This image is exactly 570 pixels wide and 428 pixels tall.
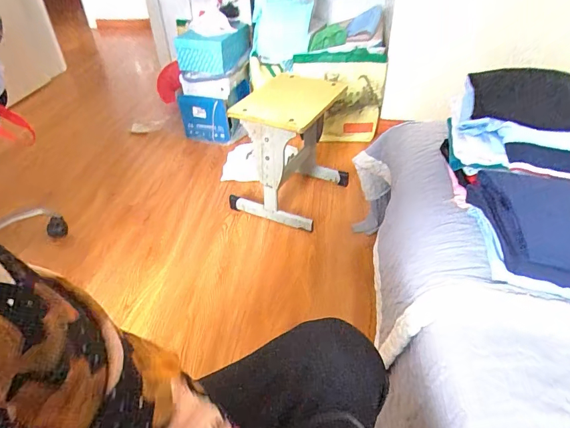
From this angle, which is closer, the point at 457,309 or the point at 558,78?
the point at 457,309

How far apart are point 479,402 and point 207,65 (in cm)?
163.7

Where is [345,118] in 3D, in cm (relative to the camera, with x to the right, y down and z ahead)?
(25.7, -40.9, 166.5)

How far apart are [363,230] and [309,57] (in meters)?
0.723

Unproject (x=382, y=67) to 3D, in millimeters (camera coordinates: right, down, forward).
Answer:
(377, -567, 1507)

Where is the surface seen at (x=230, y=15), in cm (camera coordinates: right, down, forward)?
(-27.1, -99.1, 195.1)

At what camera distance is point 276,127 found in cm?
109.3

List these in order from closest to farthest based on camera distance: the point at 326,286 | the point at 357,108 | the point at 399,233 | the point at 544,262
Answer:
the point at 544,262, the point at 399,233, the point at 326,286, the point at 357,108

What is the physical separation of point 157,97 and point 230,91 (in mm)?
845

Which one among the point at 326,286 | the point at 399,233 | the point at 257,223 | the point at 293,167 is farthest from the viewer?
the point at 293,167

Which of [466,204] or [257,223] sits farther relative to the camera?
[257,223]

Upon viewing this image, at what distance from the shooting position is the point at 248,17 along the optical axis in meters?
1.801

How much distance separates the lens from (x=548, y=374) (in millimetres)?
446

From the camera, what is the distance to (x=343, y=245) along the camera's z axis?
45.15 inches

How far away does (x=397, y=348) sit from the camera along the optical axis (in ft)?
2.160

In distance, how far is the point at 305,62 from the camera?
1560mm

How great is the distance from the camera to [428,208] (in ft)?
2.438

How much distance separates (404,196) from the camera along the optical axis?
33.67 inches

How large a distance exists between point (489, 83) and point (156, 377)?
73.3 centimetres

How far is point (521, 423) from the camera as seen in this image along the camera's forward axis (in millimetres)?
410

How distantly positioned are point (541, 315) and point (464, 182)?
0.846ft

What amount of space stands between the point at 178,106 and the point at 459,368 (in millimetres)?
1814

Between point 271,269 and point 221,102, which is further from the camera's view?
point 221,102
